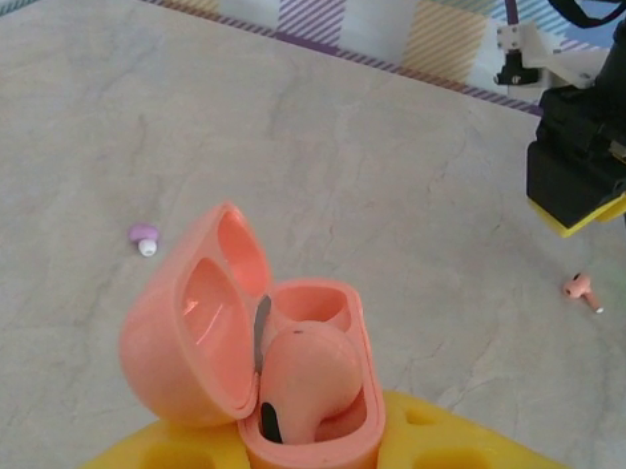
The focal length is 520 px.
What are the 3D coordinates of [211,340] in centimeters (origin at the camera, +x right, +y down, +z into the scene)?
(-1.5, 1.6, 7.9)

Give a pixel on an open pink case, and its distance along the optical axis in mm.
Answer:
(242, 352), 81 mm

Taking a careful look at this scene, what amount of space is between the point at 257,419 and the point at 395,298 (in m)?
0.308

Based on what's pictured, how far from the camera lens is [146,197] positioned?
41.1 centimetres

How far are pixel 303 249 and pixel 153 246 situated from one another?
10.9 centimetres

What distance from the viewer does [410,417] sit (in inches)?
3.09

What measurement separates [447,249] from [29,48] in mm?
483

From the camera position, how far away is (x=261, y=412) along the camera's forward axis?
7.3 cm

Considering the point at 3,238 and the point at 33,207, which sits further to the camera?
the point at 33,207

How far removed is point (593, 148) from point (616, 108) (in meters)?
0.026

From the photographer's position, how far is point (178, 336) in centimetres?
6.2

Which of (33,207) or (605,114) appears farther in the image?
(33,207)

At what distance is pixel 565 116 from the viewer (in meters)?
0.300

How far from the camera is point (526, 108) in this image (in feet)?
2.165

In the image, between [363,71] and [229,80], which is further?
[363,71]

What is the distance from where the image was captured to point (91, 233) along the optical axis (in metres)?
0.375

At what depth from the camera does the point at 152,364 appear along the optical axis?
0.064 m

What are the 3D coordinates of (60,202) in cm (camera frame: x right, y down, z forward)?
(-19.1, -2.4, 39.2)
